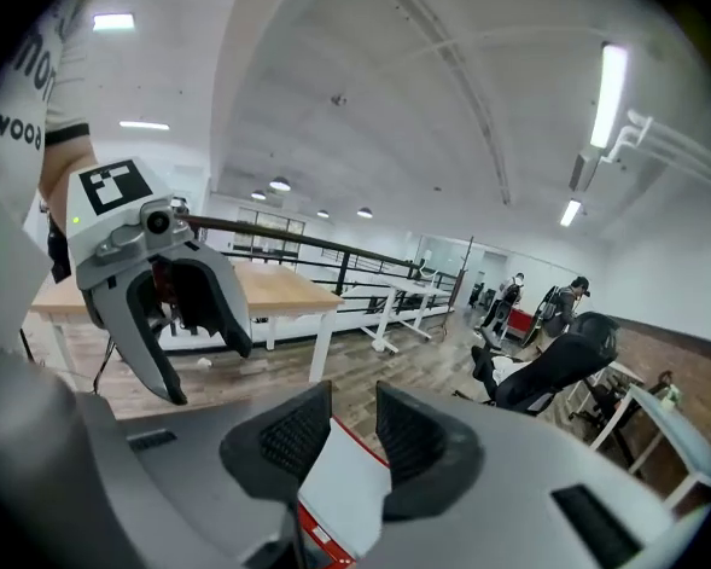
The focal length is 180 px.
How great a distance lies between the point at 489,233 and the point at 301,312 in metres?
5.619

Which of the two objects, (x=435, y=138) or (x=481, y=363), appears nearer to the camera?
(x=481, y=363)

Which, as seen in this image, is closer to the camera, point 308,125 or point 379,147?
point 308,125

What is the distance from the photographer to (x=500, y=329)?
146.57 inches

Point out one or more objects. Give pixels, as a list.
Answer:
- lid (347, 482)

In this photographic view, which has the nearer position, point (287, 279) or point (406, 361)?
point (287, 279)

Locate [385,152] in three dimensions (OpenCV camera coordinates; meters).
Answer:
(0.706, -3.110, 3.756)

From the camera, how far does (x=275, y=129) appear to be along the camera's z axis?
3.231 metres

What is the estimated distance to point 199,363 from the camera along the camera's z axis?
3.386 feet

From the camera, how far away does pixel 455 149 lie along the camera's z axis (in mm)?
2957

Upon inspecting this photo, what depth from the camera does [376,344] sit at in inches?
79.14

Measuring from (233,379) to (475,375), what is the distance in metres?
1.651

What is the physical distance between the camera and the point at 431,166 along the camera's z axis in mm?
3810

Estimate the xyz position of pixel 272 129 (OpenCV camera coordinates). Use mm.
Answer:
(-1875, -3520, 3221)

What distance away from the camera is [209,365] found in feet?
3.451

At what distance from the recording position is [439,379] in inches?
64.40

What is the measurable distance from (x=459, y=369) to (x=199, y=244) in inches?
98.85

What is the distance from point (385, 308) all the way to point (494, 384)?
4.337 ft
